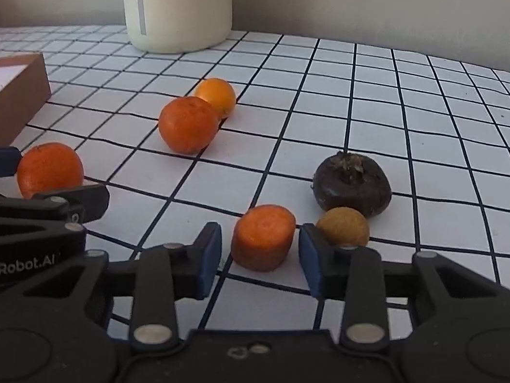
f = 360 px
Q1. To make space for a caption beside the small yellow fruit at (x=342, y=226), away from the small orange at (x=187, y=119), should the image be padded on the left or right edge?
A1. Right

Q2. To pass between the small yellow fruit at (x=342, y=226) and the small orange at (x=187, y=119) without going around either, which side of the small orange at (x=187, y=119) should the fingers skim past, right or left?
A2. Right

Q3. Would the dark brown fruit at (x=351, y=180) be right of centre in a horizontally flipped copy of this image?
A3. No

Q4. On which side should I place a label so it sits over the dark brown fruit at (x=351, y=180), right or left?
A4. Right

